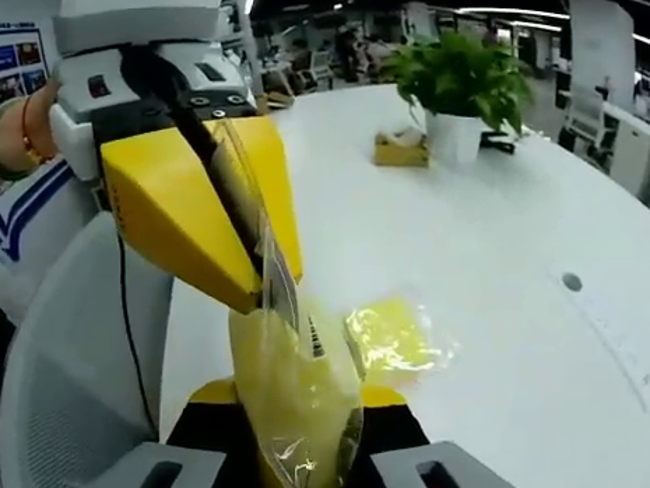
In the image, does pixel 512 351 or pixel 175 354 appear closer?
pixel 512 351

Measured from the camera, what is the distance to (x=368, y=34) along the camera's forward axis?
14.175 ft

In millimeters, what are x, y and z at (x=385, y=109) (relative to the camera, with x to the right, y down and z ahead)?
(261, -560, 1135)

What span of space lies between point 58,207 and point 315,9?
16.977 ft

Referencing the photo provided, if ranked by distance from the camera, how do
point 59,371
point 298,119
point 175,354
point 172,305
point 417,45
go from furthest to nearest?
point 298,119 → point 417,45 → point 172,305 → point 175,354 → point 59,371

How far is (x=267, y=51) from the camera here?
4612 mm

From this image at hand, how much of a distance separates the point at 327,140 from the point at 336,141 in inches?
1.29

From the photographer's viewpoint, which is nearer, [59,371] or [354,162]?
[59,371]

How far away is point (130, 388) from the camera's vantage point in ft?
0.91

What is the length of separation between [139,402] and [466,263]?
0.49 metres

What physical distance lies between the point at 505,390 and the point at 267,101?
56.71 inches

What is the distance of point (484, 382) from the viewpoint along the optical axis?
0.26 m

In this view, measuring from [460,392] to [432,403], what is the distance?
0.03 metres

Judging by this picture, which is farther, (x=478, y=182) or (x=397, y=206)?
(x=478, y=182)

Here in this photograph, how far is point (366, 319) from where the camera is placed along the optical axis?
304mm

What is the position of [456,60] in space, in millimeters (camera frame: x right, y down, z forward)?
(290, -387, 499)

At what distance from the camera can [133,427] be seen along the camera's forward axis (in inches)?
9.60

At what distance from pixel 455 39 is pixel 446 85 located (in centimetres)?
11.9

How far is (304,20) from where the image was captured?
4286 millimetres

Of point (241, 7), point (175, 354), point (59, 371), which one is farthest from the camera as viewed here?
point (241, 7)

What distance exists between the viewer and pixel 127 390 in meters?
0.27

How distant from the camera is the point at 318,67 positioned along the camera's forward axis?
189.37 inches

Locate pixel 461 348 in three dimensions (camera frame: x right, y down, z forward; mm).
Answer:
(160, 119, 300)
